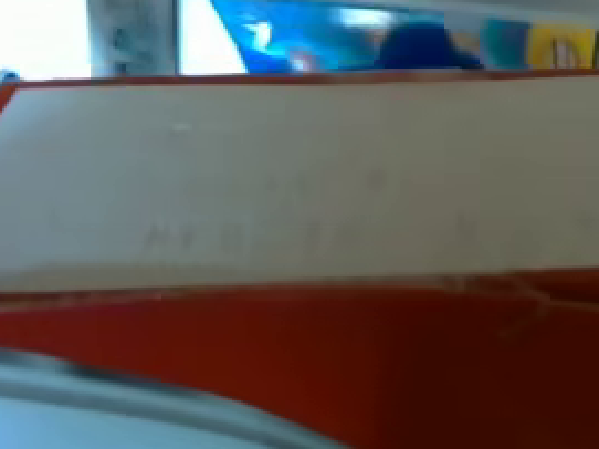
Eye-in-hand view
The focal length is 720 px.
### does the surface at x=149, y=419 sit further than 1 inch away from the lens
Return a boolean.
True

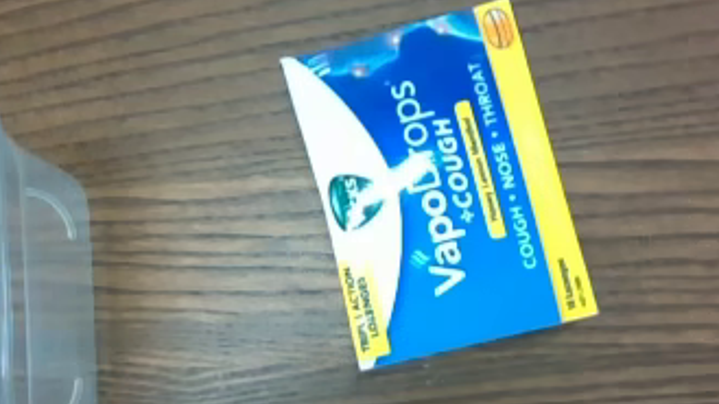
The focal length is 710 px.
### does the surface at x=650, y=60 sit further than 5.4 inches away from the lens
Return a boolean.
True

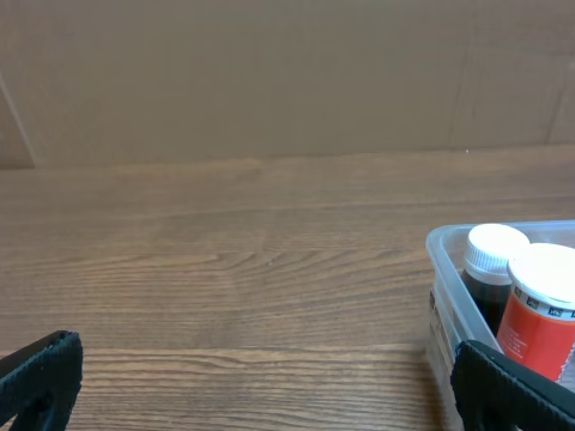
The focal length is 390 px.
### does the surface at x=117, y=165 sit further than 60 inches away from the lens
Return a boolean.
False

